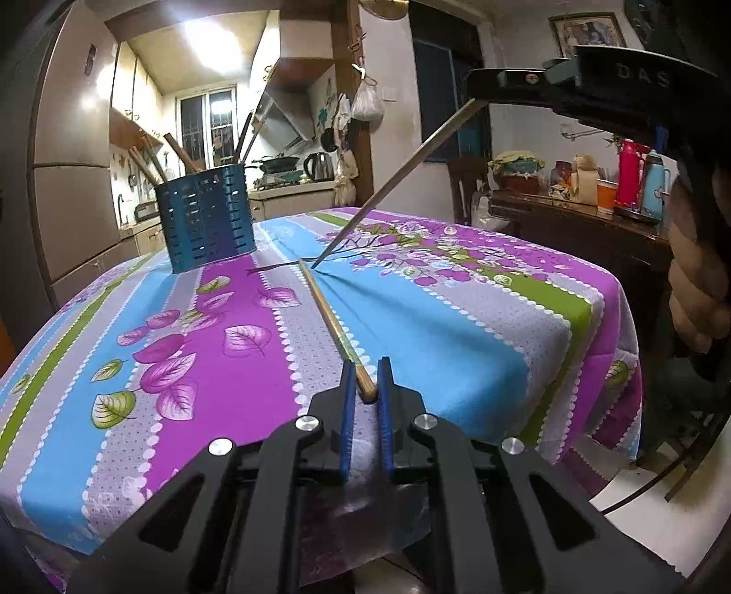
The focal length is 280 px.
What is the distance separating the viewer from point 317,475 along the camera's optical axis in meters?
0.066

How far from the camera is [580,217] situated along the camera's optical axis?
23.22 inches

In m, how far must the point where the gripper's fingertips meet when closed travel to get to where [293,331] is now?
0.070

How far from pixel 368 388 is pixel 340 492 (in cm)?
4.9

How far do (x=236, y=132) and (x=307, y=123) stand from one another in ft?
5.071

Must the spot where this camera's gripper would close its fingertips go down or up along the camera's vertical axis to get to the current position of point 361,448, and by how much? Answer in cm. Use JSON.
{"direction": "down", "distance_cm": 1.9}

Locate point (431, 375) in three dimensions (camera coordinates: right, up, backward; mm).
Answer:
(31, -35, -130)

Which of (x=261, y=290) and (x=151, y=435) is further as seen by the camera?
(x=261, y=290)

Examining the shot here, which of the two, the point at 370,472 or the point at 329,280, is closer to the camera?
the point at 370,472

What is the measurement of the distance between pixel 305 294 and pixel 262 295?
1.67 inches

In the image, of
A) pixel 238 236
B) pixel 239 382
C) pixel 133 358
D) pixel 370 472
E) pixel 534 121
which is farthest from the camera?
pixel 534 121

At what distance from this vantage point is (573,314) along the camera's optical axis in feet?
0.536

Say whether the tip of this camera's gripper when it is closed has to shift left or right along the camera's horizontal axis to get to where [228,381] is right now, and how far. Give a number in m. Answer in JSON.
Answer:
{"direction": "left", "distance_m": 0.075}

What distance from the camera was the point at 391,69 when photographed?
46.82 inches

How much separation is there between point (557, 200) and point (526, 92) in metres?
1.052

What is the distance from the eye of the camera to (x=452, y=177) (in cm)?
164.0

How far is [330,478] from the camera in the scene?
0.216 feet

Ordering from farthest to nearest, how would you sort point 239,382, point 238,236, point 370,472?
point 238,236, point 239,382, point 370,472

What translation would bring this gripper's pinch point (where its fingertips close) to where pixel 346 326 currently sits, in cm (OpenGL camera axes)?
(-1.3, 2.0, -4.8)

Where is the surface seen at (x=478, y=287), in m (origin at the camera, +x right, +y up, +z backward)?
(0.090, 0.013, -0.215)

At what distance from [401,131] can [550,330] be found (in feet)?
5.197

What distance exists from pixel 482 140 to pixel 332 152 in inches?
47.67

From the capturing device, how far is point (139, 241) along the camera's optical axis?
1.212 m

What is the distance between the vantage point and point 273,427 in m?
0.106

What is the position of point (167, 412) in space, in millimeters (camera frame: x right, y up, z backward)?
(-104, -57, -111)

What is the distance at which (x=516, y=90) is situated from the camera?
3.51 inches

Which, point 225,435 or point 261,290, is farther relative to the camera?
point 261,290
